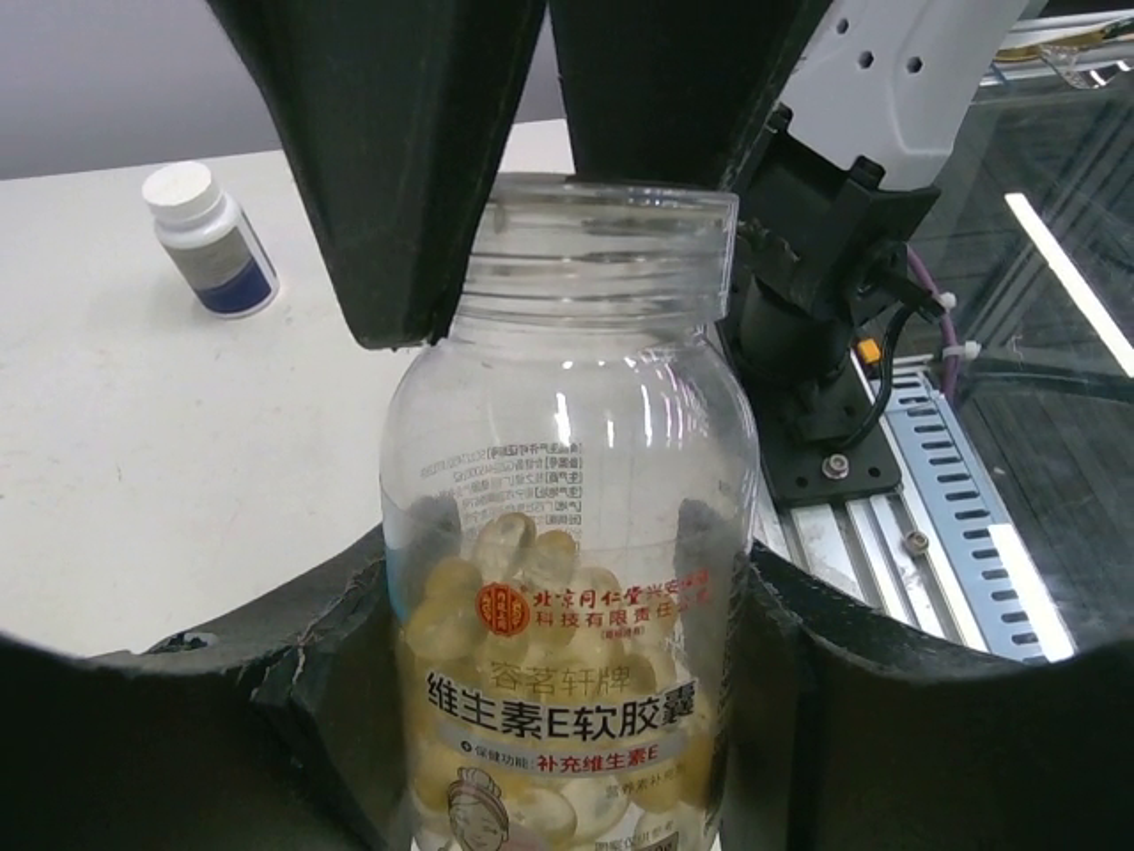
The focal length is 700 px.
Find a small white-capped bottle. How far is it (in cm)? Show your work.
Location: (206, 234)
Endpoints: (174, 263), (245, 215)
Size in pixels = sqrt((245 - 174)**2 + (263 - 215)**2) = 86 px
Physical size ~ 5.0 cm
Distance = focal length * physical size / size in pixels = 700 * 5.0 / 86 = 40.7 cm
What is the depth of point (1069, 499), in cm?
36.2
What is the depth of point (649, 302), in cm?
7.5
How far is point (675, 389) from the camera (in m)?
0.081
